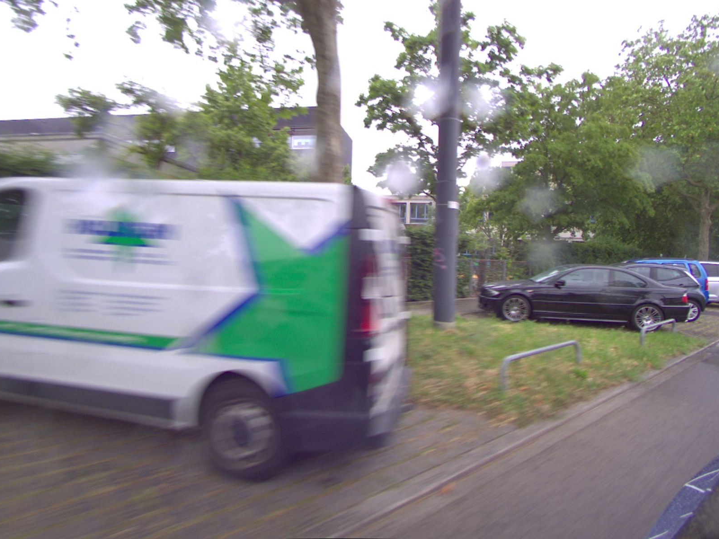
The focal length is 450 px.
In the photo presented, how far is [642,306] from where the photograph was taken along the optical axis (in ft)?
32.5

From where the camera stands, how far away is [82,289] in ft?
10.1

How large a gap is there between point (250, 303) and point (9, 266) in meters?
1.97

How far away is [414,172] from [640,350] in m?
12.3

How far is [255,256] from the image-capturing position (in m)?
2.83

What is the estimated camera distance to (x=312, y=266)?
2.77 meters

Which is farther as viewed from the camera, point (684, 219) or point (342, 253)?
point (684, 219)

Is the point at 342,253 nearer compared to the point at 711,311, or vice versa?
the point at 342,253

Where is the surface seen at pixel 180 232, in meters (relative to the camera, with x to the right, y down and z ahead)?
(-1.20, -0.24, 2.92)

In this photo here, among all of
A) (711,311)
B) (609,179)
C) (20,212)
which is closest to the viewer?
(20,212)

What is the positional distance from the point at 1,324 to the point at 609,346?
7.82 metres

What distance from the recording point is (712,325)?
11.3 meters

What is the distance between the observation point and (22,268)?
318cm

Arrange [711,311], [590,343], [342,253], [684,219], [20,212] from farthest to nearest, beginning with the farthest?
[684,219] > [711,311] > [590,343] > [20,212] > [342,253]

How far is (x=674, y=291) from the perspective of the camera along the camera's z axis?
32.3ft

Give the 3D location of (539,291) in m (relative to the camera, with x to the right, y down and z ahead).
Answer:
(4.01, 0.47, 10.17)

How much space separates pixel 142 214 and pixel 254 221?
0.84m

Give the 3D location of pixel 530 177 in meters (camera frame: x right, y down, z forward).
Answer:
(7.03, -3.67, 18.65)

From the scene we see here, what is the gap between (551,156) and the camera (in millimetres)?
19678

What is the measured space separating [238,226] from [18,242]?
1.69 m

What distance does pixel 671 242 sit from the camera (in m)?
33.9

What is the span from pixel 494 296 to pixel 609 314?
2.40m

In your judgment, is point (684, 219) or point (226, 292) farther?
point (684, 219)
